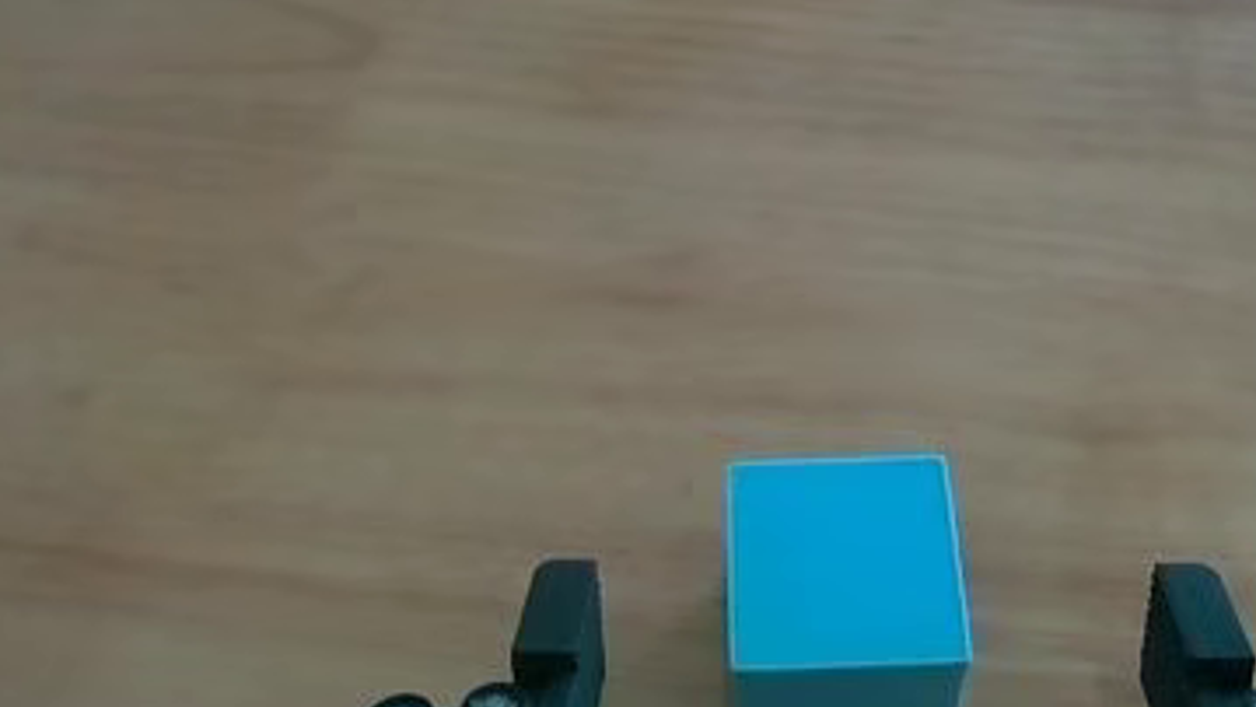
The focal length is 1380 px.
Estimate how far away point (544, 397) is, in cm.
23.2
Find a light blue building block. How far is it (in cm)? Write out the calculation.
Location: (848, 582)
Edge pixels: (730, 610), (964, 601)
Size in pixels = √((964 − 730)² + (610 − 601)²) = 234 px
Real size ≈ 3.0 cm
Depth = focal length × real size / size in pixels = 1380 × 3.0 / 234 = 17.7 cm
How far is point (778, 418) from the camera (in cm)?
22.9
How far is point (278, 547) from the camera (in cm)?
21.4
